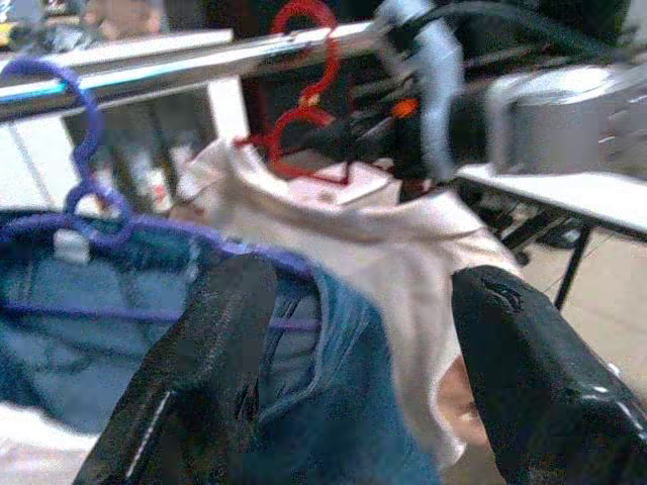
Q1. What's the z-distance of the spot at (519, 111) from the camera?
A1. Depth: 23.3 centimetres.

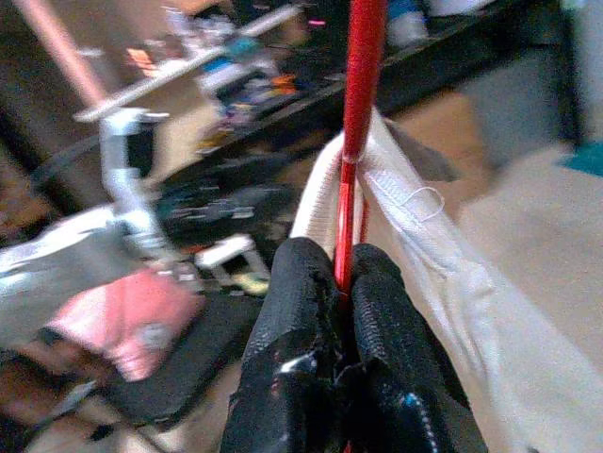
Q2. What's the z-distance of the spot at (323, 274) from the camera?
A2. Depth: 7.7 centimetres.

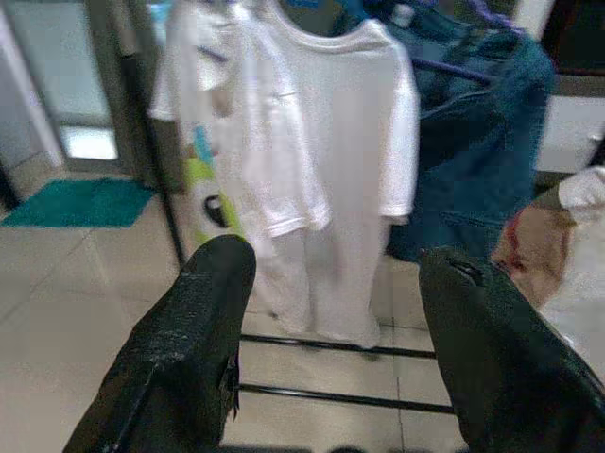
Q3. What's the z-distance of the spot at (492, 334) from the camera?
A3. Depth: 6.8 centimetres.

